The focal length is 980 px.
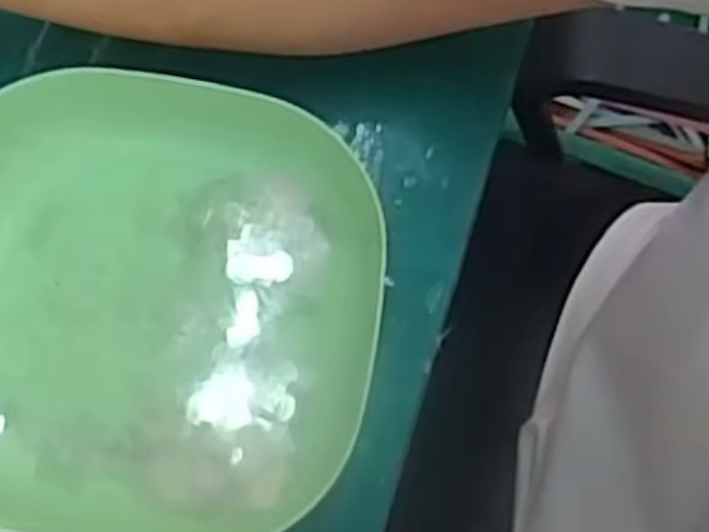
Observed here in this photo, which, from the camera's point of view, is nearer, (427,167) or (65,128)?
(65,128)

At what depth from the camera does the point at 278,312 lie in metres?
0.32

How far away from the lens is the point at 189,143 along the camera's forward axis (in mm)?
316

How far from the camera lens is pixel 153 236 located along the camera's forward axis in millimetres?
320

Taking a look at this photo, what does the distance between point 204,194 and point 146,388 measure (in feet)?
0.22

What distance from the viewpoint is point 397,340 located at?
1.051 feet

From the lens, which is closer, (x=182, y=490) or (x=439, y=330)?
(x=182, y=490)

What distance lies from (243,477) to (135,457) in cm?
3.4

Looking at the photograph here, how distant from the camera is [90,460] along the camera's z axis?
0.30 metres

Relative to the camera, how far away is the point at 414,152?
13.38 inches

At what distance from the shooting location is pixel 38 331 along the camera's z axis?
0.31 meters

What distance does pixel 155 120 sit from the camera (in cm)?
31.2

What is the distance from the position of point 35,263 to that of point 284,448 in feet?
0.33

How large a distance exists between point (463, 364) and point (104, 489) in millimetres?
433

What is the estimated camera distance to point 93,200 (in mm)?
318

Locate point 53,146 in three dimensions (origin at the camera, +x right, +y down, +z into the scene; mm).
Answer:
(-97, -38, 310)

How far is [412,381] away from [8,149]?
0.15m

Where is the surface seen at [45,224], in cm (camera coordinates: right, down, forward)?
(-10.0, -1.4, 31.5)

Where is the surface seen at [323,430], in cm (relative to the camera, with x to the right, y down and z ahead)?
(-1.0, 5.1, 30.4)

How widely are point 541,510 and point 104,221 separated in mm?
252
